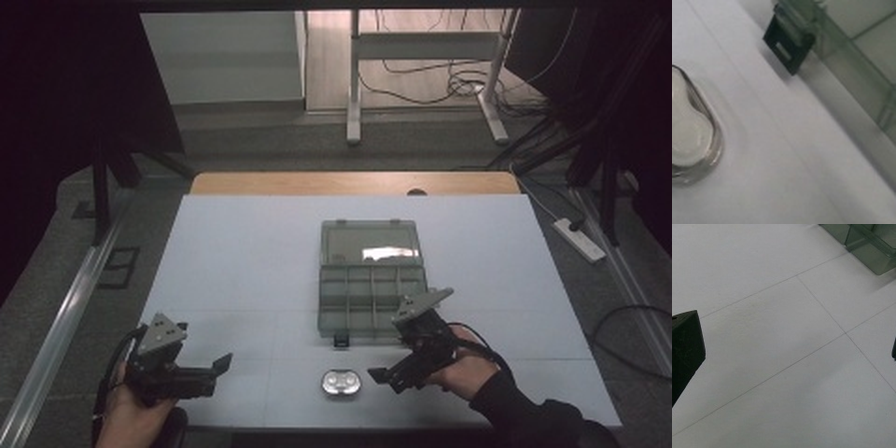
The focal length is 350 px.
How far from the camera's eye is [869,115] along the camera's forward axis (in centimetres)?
16.8

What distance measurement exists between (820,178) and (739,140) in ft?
0.14

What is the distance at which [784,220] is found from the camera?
15.5 centimetres

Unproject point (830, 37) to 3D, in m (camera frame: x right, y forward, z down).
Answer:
(0.019, 0.149, -0.031)

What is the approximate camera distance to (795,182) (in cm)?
16.1

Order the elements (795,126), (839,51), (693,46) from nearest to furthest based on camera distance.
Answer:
1. (839,51)
2. (795,126)
3. (693,46)

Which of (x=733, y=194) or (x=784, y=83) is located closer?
(x=733, y=194)

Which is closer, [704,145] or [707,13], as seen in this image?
[704,145]

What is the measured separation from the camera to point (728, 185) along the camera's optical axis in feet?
0.54

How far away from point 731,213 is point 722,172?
0.81 inches

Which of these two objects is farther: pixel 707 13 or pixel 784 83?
pixel 707 13

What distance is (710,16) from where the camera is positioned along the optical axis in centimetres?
20.5

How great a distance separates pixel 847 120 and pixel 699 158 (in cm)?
7.3

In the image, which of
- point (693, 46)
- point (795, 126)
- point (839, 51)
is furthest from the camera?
point (693, 46)

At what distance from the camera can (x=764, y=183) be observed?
0.16m

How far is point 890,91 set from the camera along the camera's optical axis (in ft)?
0.43

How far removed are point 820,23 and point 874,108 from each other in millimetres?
44

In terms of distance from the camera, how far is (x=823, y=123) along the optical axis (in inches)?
6.78

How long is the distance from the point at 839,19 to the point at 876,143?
0.06 metres

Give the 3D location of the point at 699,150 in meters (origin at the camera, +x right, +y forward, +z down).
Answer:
(-0.038, 0.153, 0.017)

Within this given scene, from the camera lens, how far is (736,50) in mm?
194

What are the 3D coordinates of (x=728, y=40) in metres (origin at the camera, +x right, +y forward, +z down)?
(-0.032, 0.197, -0.041)

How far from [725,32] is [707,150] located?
0.08 meters
